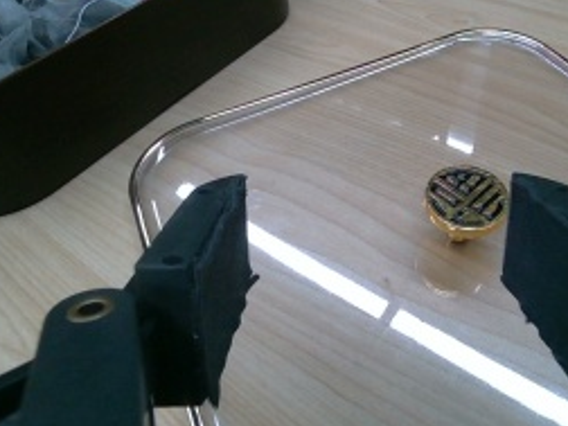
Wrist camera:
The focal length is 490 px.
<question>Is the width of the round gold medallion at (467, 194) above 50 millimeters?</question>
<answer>no</answer>
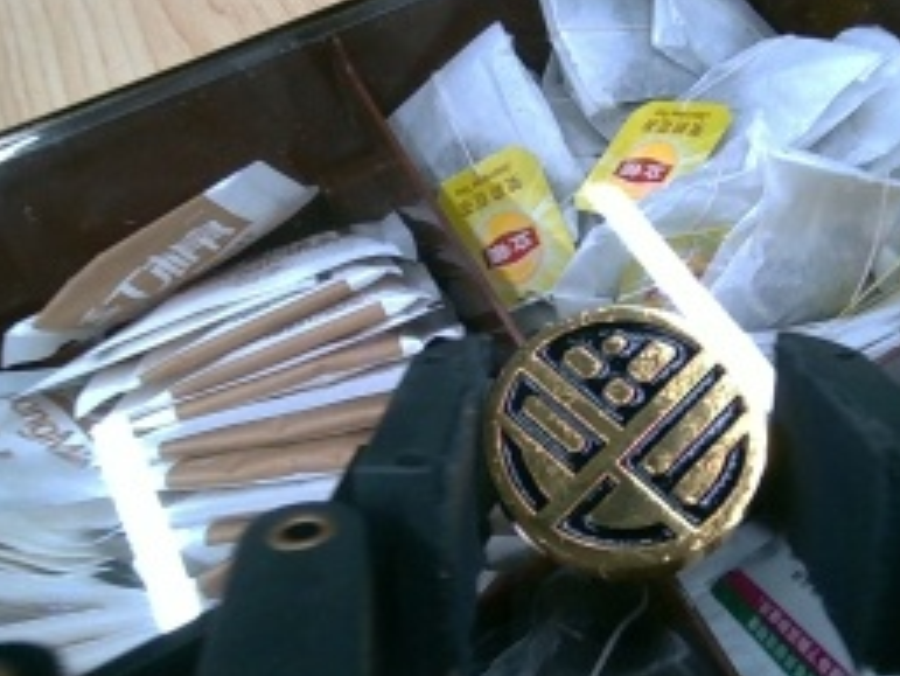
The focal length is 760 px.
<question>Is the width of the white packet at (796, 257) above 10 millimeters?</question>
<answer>yes</answer>
